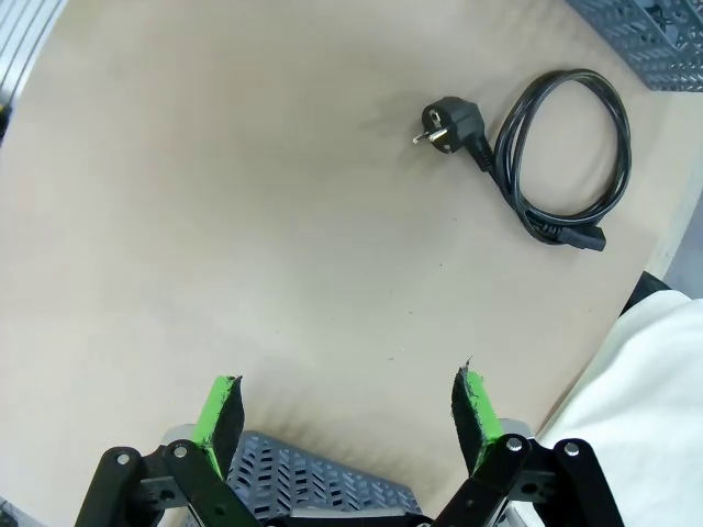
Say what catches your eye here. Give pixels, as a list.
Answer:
- cable [571, 233]

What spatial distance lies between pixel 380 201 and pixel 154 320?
0.200 metres

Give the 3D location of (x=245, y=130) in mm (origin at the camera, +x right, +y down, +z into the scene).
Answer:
(-77, -100, 262)

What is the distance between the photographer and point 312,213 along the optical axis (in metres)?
0.284

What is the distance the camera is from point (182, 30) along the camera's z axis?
235mm

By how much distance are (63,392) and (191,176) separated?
9.70 inches

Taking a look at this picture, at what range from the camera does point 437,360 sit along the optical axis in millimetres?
329

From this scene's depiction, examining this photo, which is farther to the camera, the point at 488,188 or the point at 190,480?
the point at 488,188

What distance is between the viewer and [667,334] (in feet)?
0.973

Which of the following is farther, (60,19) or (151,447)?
(151,447)

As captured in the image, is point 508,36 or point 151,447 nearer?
point 508,36

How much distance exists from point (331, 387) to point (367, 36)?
27.7 cm

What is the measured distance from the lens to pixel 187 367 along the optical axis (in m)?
0.303

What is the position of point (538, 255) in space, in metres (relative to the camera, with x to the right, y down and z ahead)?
(0.158, -0.014, 0.318)

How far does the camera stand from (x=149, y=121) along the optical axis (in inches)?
9.84

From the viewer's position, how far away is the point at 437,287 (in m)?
0.312

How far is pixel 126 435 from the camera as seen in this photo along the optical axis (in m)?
0.314

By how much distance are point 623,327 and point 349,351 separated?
279 millimetres
